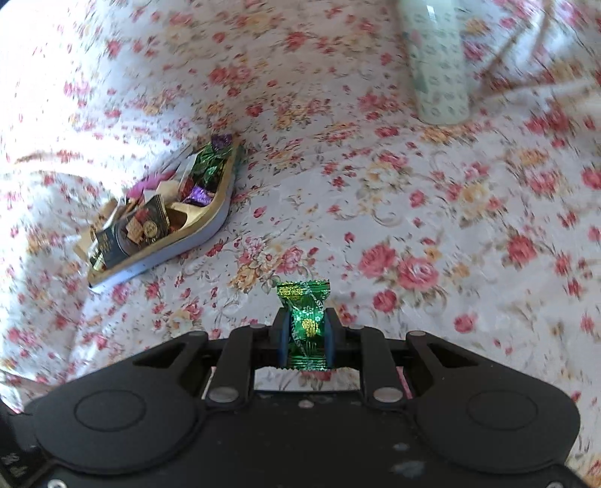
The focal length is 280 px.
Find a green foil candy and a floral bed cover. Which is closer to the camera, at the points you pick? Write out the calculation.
Green foil candy: pixel (303, 298), depth ≈ 12.8 cm
Floral bed cover: pixel (466, 234), depth ≈ 17.5 cm
Depths: 12.8 < 17.5
Closer: green foil candy
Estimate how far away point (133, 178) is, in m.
0.427
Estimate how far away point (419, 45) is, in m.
0.216
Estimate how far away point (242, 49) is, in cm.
27.0
